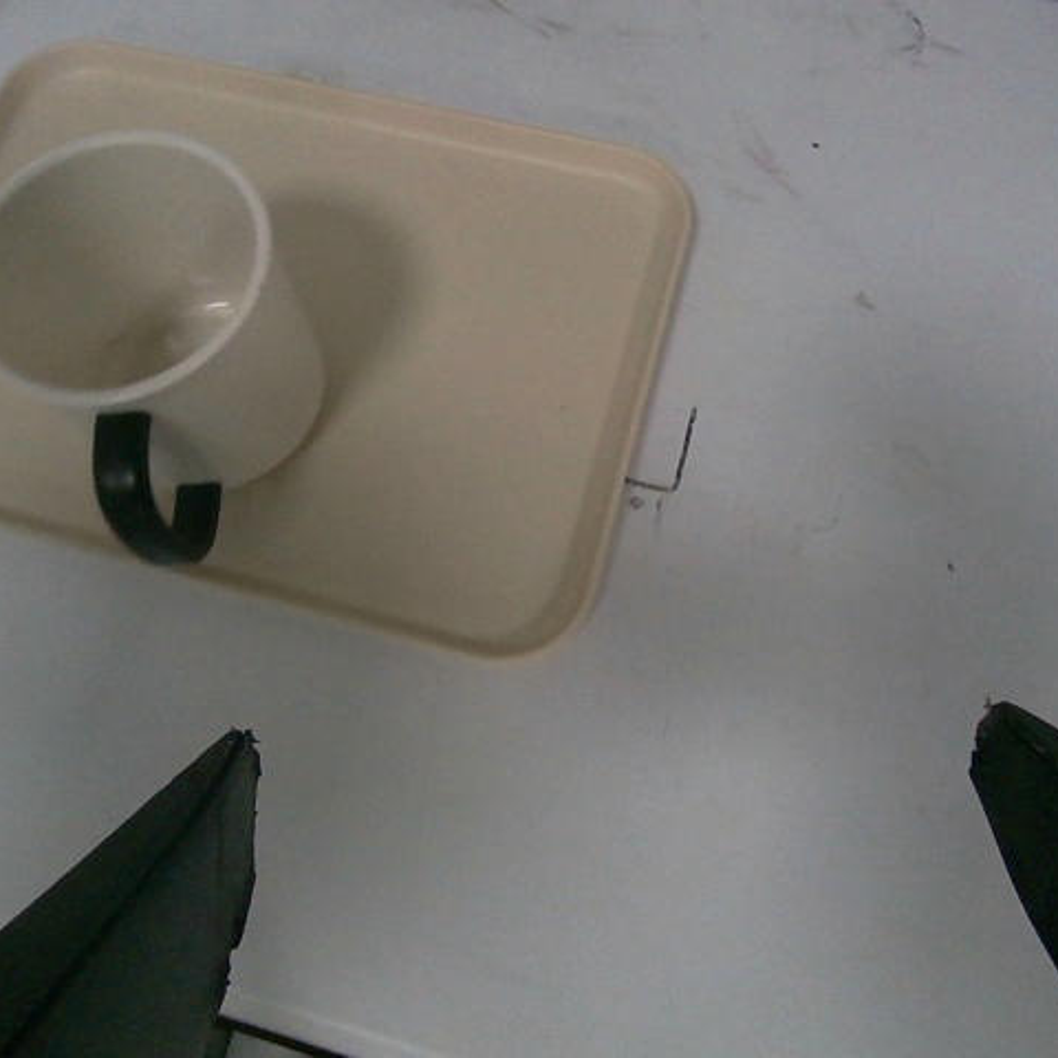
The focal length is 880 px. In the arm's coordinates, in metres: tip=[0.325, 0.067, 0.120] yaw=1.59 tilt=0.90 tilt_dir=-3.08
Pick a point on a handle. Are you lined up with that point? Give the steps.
Handle: pixel (122, 430)
Going straight down, the gripper lands at: (554, 830)
Gap right in the picture ≈ -0.127 m
Gap up in the picture ≈ 0.103 m
Picture right, in the arm's axes = (cos(yaw), sin(yaw)) = (cos(1.59), sin(1.59)) = (-0.019, 1.000)
Picture up, in the arm's axes = (-sin(yaw), cos(yaw)) = (-1.000, -0.019)
Move = gap right * picture right + gap up * picture up = -0.127 * (-0.019, 1.000) + 0.103 * (-1.000, -0.019) = (-0.101, -0.129) m
Target = tip + move = (0.325, 0.067) + (-0.101, -0.129) = (0.224, -0.062) m
Distance to move = sqrt((-0.101)^2 + (-0.129)^2) = 0.164 m
Lined up (within 0.02 m)? 0.164 >= 0.02, so no
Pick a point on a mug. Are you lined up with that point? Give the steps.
Mug: pixel (122, 287)
Going straight down, the gripper lands at: (554, 830)
Gap right in the picture ≈ -0.157 m
Gap up in the picture ≈ 0.181 m
Picture right, in the arm's axes = (cos(yaw), sin(yaw)) = (cos(1.59), sin(1.59)) = (-0.019, 1.000)
Picture up, in the arm's axes = (-sin(yaw), cos(yaw)) = (-1.000, -0.019)
Move = gap right * picture right + gap up * picture up = -0.157 * (-0.019, 1.000) + 0.181 * (-1.000, -0.019) = (-0.178, -0.160) m
Target = tip + move = (0.325, 0.067) + (-0.178, -0.160) = (0.147, -0.093) m
Distance to move = sqrt((-0.178)^2 + (-0.160)^2) = 0.239 m
Lined up (within 0.02 m)? 0.239 >= 0.02, so no
